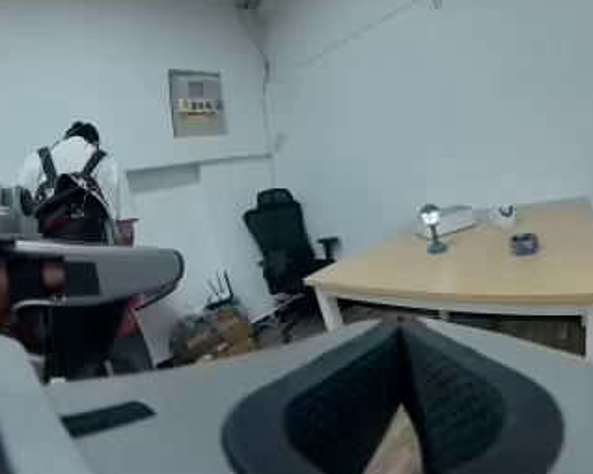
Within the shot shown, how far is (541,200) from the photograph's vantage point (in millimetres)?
1069

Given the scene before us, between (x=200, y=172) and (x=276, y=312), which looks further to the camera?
(x=276, y=312)

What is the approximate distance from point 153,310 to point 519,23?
115.92 inches

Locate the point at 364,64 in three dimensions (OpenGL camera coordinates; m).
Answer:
(0.403, 1.176, -1.665)

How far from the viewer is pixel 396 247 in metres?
1.192

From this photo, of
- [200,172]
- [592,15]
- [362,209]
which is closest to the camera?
[592,15]

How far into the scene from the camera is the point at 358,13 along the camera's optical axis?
1.568 m

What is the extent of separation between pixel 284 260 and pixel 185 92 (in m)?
1.564

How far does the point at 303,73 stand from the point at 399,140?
109.7cm

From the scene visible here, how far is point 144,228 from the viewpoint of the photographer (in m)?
2.124

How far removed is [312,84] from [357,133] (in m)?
0.618

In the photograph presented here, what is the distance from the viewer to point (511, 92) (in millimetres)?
1005

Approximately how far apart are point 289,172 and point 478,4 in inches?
79.03

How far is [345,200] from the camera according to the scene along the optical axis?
2154mm

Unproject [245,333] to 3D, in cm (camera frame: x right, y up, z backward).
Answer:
(-40.7, -73.0, -226.6)

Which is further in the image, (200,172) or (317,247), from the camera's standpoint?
(317,247)

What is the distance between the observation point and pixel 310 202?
2496mm

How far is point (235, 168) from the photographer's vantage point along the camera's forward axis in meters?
2.453

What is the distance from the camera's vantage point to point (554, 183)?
98.5 centimetres

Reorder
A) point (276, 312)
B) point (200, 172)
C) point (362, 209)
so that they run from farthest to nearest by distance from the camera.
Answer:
point (276, 312), point (200, 172), point (362, 209)

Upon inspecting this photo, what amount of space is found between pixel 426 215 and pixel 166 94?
212.1 centimetres

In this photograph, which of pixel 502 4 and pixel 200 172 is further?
pixel 200 172

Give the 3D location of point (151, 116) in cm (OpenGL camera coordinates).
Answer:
(-112.4, 82.8, -203.0)
